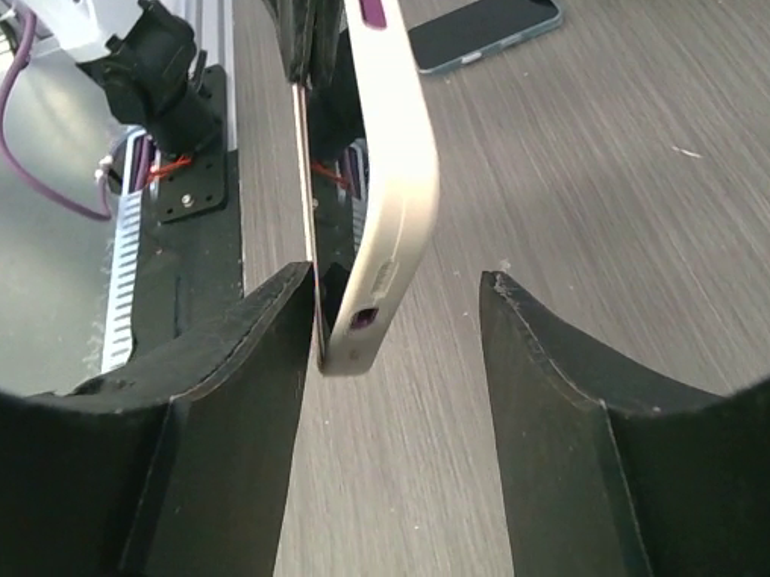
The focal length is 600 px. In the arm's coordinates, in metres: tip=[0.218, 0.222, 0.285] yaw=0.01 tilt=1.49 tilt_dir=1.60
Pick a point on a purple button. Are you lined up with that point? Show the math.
Purple button: pixel (375, 17)
Going straight down, the gripper lands at: (497, 488)
Gap right in the image: about 0.009 m, ignoring height (the point only appears left of the landing spot because of the viewpoint)
Gap up in the image: about 0.028 m
Image right, in the arm's axes = (cos(yaw), sin(yaw)) = (cos(0.01), sin(0.01)) = (1.000, 0.010)
Image up, in the arm's axes = (-sin(yaw), cos(yaw)) = (-0.010, 1.000)
Move = gap right * image right + gap up * image up = 0.009 * (1.000, 0.010) + 0.028 * (-0.010, 1.000) = (0.009, 0.028) m
Goal = tip + move = (0.218, 0.222) + (0.009, 0.028) = (0.227, 0.250) m
Distance to move = sqrt(0.009^2 + 0.028^2) = 0.029 m
Lined up (within 0.02 m)? 0.029 >= 0.02, so no
